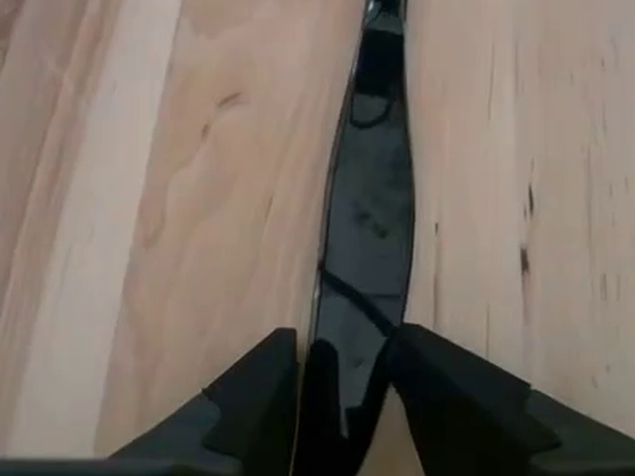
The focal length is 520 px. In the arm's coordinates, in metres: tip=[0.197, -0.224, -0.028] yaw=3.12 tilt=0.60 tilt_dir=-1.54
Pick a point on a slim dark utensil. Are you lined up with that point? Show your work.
Slim dark utensil: pixel (366, 206)
Going straight down, the gripper lands at: (350, 349)
Gap right in the image ≈ 0.002 m
Gap up in the image ≈ 0.025 m
Image right, in the arm's axes = (cos(yaw), sin(yaw)) = (cos(3.12), sin(3.12)) = (-1.000, 0.022)
Image up, in the arm's axes = (-sin(yaw), cos(yaw)) = (-0.022, -1.000)
Move = gap right · image right + gap up · image up = 0.002 · (-1.000, 0.022) + 0.025 · (-0.022, -1.000) = (-0.003, -0.025) m
Target = tip + move = (0.197, -0.224) + (-0.003, -0.025) = (0.194, -0.249) m
Length of the move = √((-0.003)² + (-0.025)²) = 0.025 m
Lined up (within 0.02 m)? 0.025 ≥ 0.02, so no
